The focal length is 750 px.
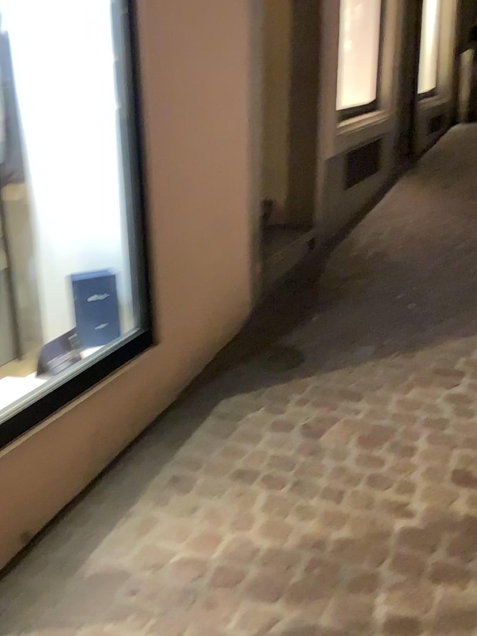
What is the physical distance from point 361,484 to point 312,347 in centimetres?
109

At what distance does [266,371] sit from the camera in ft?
10.2

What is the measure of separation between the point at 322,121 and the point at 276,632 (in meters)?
3.48

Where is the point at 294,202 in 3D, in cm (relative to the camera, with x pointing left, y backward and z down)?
(-34, -464, -71)

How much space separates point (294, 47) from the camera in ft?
14.5

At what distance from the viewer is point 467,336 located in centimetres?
336

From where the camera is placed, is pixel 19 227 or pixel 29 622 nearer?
pixel 29 622

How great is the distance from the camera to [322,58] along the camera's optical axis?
4.47 meters

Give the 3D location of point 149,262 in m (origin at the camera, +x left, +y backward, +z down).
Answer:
(0.32, -2.66, -0.20)

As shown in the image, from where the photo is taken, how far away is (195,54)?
2876 millimetres

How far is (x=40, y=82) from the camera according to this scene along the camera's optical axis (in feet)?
8.38

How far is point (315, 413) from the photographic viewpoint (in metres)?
2.75

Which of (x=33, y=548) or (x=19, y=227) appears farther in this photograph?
(x=19, y=227)

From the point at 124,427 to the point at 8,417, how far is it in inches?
24.0

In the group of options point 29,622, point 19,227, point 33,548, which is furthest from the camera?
point 19,227

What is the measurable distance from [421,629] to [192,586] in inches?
21.9

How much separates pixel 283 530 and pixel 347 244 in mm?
2902

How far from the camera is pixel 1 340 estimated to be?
369 cm

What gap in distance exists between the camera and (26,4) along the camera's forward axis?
2497mm

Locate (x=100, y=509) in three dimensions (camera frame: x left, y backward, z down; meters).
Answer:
(0.41, -2.19, 0.57)

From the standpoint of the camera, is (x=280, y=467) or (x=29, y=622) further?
(x=280, y=467)

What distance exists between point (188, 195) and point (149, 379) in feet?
2.42

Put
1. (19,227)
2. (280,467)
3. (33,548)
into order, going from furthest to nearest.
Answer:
(19,227), (280,467), (33,548)
